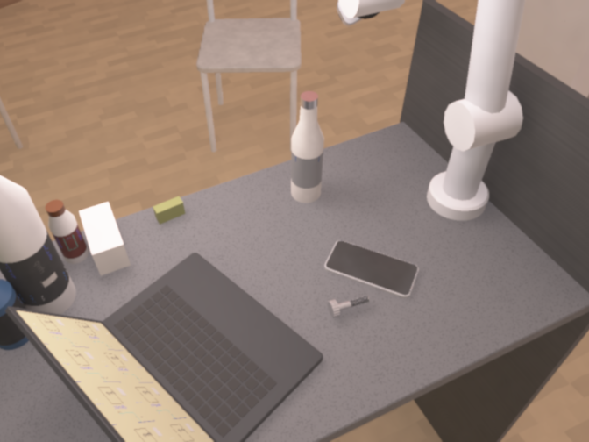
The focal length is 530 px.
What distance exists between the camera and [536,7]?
7.178ft

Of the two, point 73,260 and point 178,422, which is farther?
point 73,260

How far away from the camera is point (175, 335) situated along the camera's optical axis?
84.7 cm

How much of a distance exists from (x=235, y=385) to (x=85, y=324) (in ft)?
0.824

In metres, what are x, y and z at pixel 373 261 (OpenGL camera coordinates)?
(0.140, -0.073, -0.960)

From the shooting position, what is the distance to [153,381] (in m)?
0.781

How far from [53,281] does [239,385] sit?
0.342 m

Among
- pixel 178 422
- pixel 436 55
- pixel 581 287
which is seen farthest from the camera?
pixel 436 55

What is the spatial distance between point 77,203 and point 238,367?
5.734 feet

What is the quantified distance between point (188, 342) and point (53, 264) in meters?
0.248

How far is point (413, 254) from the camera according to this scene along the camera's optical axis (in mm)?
982

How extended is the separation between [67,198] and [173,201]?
4.957ft

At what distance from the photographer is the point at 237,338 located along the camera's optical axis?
846mm

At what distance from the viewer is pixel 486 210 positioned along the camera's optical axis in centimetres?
105.8

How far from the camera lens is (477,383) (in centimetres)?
134.9

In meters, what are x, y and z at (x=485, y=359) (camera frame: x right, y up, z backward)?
(0.295, -0.215, -0.852)

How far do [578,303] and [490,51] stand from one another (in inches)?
17.27

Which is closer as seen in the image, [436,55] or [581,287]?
[581,287]

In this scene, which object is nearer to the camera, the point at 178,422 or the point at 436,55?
the point at 178,422

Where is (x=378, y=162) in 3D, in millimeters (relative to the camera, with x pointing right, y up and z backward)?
(177, 124, -1151)

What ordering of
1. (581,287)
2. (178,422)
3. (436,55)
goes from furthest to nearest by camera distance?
(436,55)
(581,287)
(178,422)

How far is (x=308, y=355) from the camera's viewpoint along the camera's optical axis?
829 millimetres

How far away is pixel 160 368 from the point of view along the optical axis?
0.807 m
